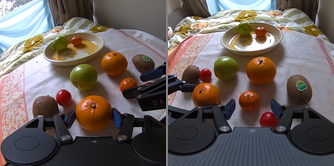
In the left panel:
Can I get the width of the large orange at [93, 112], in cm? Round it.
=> About 5 cm.
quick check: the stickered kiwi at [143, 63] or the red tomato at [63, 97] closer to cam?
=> The red tomato.
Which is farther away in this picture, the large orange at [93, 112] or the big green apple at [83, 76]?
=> The big green apple.
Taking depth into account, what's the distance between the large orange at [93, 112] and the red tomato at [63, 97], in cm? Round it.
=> About 8 cm.
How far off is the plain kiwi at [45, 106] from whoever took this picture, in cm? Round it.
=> About 14 cm.
